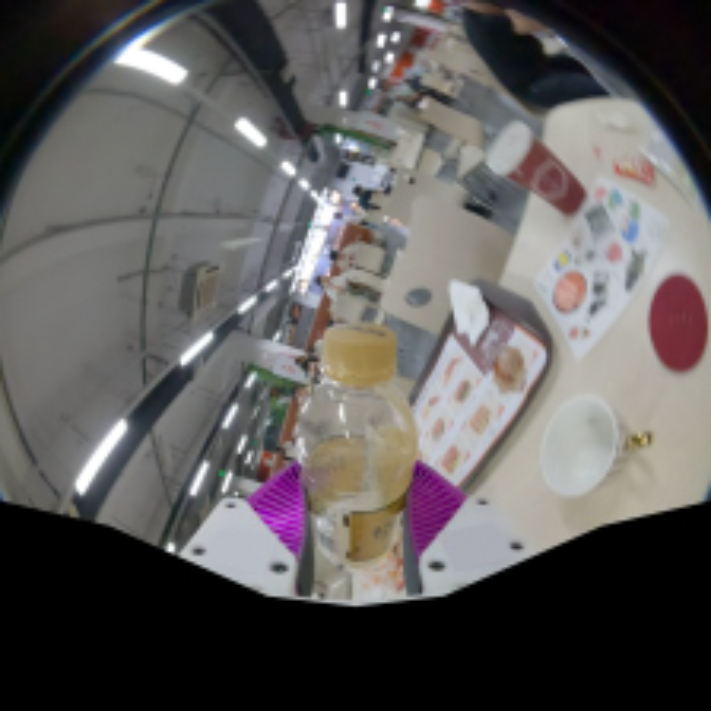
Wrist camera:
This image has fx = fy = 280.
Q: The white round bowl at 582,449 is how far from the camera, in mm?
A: 172
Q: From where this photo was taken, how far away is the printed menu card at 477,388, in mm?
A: 399
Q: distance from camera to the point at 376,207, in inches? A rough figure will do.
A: 165
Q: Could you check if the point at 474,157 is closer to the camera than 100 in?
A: yes
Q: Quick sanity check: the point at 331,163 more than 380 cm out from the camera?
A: yes
